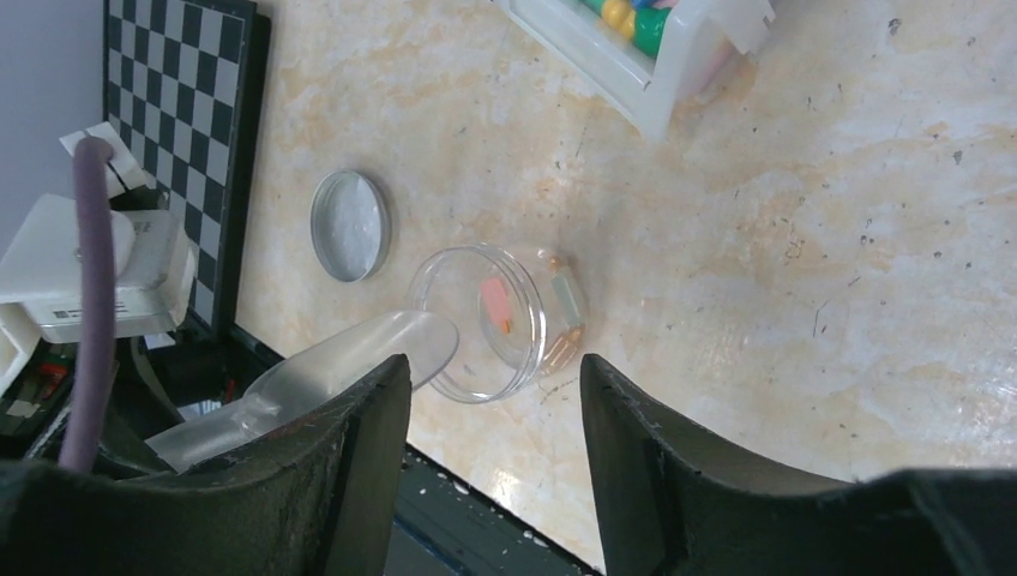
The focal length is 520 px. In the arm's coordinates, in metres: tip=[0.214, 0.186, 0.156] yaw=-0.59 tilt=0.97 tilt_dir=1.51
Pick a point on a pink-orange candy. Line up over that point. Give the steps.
Pink-orange candy: pixel (494, 304)
Going straight down, the gripper lands at: (665, 314)
Error right in the image ≈ -0.108 m
Error up in the image ≈ -0.002 m
Image right, in the arm's axes = (cos(yaw), sin(yaw)) = (cos(-0.59), sin(-0.59)) = (0.831, -0.556)
Image up, in the arm's axes = (-sin(yaw), cos(yaw)) = (0.556, 0.831)
Move = error right · image right + error up · image up = -0.108 · (0.831, -0.556) + (-0.002) · (0.556, 0.831) = (-0.091, 0.058) m
Goal = tip + move = (0.214, 0.186) + (-0.091, 0.058) = (0.123, 0.244) m
Length of the move = √((-0.091)² + 0.058²) = 0.108 m
Lined up to begin with (within 0.02 m)? 0.108 ≥ 0.02, so no
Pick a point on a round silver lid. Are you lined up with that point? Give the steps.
Round silver lid: pixel (350, 223)
Going straight down, the gripper lands at: (665, 314)
Error right in the image ≈ -0.248 m
Error up in the image ≈ 0.052 m
Image right, in the arm's axes = (cos(yaw), sin(yaw)) = (cos(-0.59), sin(-0.59)) = (0.831, -0.556)
Image up, in the arm's axes = (-sin(yaw), cos(yaw)) = (0.556, 0.831)
Move = error right · image right + error up · image up = -0.248 · (0.831, -0.556) + 0.052 · (0.556, 0.831) = (-0.177, 0.181) m
Goal = tip + move = (0.214, 0.186) + (-0.177, 0.181) = (0.037, 0.367) m
Length of the move = √((-0.177)² + 0.181²) = 0.253 m
Lined up (within 0.02 m)? 0.253 ≥ 0.02, so no
